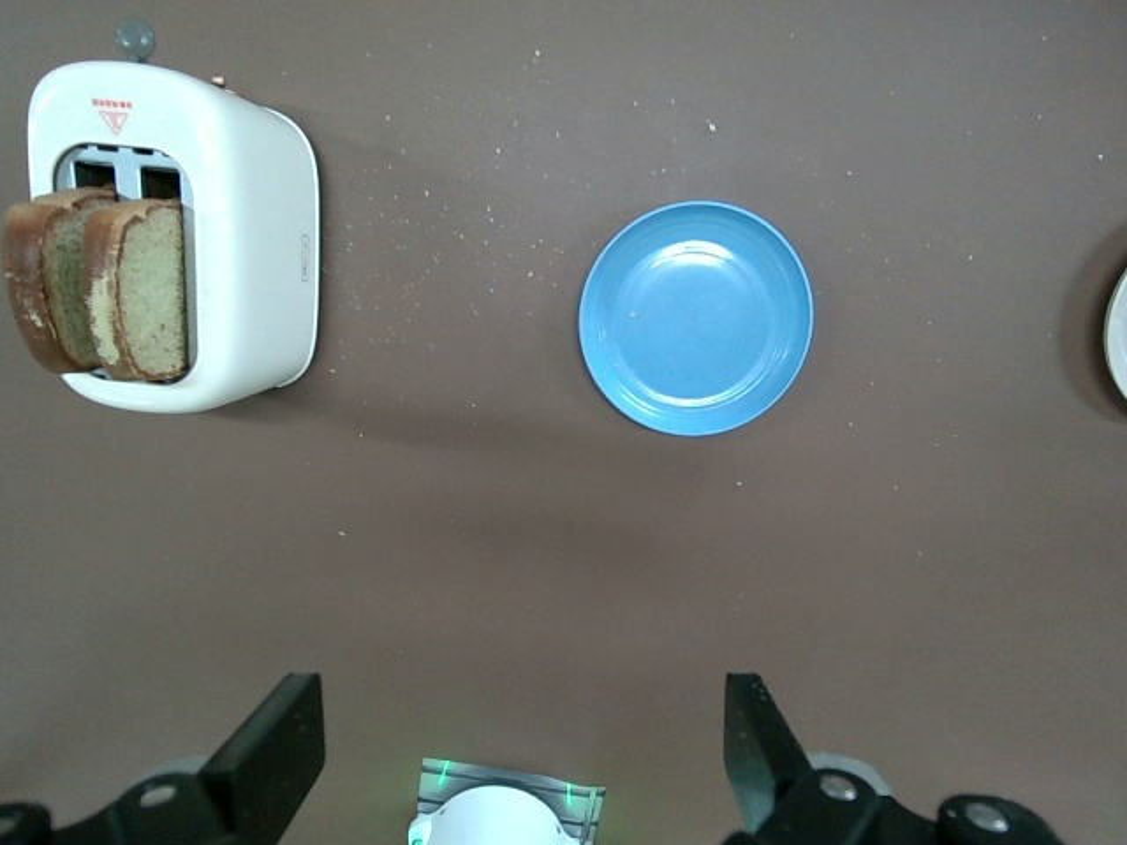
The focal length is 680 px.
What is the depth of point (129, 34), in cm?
42.6
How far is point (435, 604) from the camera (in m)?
0.673
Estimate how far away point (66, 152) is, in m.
0.424
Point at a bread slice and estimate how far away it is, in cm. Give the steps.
Position in the image: (44, 227)
Endpoints: (44, 367), (63, 190)
Size in pixels = √((63 - 44)² + (367 - 190)²) = 178 px
Physical size ≈ 10.4 cm
Depth = focal length · physical size / size in pixels = 680 · 10.4 / 178 = 39.7 cm
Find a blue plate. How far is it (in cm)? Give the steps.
Position in the image: (698, 303)
Endpoints: (590, 371), (801, 266)
Size in pixels = √((801 - 590)² + (371 - 266)²) = 236 px
Physical size ≈ 19.7 cm
Depth = focal length · physical size / size in pixels = 680 · 19.7 / 236 = 56.8 cm
